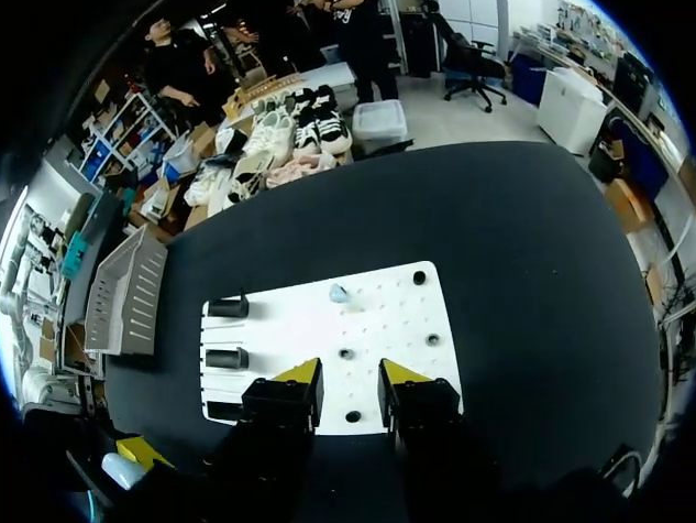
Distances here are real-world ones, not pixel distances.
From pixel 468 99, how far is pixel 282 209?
7.749ft

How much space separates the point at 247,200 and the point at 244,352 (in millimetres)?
254

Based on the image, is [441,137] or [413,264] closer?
[413,264]

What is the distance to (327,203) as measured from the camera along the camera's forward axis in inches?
12.12

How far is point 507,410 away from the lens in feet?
0.487

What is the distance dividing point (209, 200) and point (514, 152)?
0.950 m

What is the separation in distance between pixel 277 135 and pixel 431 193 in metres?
0.720

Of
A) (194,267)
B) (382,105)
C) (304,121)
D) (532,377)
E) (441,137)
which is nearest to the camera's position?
(532,377)

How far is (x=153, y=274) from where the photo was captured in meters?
0.324

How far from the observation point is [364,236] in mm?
270

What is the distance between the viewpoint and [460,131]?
1410mm

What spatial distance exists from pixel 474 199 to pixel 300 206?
0.770ft

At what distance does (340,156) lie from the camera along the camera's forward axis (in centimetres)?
71.6

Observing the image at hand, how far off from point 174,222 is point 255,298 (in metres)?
1.656

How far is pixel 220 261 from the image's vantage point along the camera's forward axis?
1.028 ft

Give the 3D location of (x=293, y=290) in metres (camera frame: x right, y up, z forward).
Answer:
(-0.061, -0.031, 0.251)

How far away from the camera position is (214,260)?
31.8 centimetres

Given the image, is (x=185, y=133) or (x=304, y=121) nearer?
(x=304, y=121)

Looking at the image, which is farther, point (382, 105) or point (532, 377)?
point (382, 105)

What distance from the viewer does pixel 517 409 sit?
0.476ft

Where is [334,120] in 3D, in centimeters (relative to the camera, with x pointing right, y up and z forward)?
(-4.7, 49.3, 70.3)

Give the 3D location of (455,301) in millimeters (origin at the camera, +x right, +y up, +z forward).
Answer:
(107, -39, 212)

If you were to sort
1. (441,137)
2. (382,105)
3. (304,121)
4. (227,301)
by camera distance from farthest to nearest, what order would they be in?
(441,137) > (382,105) > (304,121) > (227,301)
